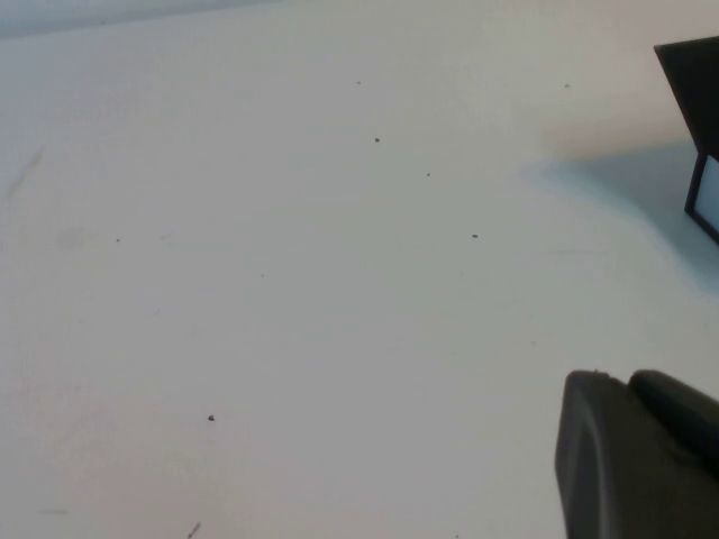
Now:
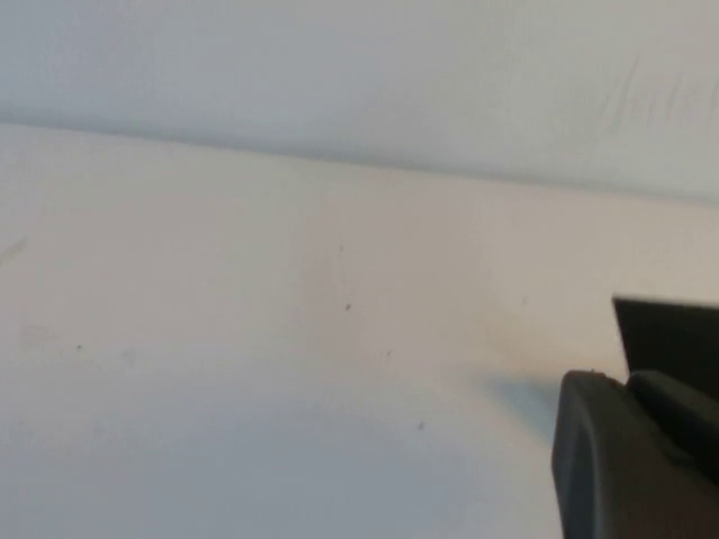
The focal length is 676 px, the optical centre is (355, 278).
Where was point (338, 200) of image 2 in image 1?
[343, 38]
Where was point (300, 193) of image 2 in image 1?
[302, 40]
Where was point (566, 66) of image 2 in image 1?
out of view
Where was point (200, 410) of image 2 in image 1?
[240, 281]
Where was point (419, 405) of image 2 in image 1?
[462, 233]
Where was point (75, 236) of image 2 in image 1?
[82, 135]
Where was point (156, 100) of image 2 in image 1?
out of view
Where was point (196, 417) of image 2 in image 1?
[237, 288]
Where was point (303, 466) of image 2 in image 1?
[353, 315]
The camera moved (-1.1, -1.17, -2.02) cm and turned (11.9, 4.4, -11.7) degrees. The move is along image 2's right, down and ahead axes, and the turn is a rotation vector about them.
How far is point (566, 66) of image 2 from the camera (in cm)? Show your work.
Same point in image 1: out of view, so can't triangulate
Depth by eye ≈ 65.4 cm
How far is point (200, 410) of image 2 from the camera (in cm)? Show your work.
Same point in image 1: (240, 281)
Lens distortion: small
Without the rotation = (240, 281) rotated by (-11.9, -4.4, 11.7) degrees = (170, 394)
Parallax in x = 170 - 200 = -30 px
Pixels from centre = 170 - 355 = -185 px
Depth = (focal length · move right - pixels from centre · move ahead) / parallax = (676 · (-1.1) - (-185) · (-2.02)) / (-30) = (-743.6 - 373.7) / (-30) = -1117.3 / (-30) = 37.2 cm
